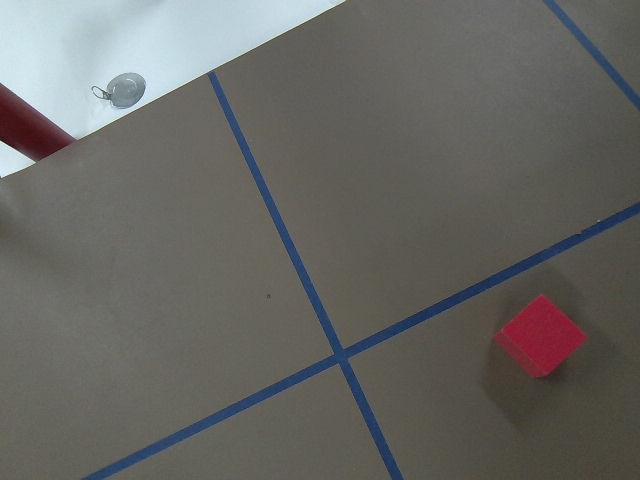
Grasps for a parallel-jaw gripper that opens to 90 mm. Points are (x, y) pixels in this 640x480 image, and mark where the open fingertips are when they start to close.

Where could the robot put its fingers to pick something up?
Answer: [[485, 340], [581, 326]]

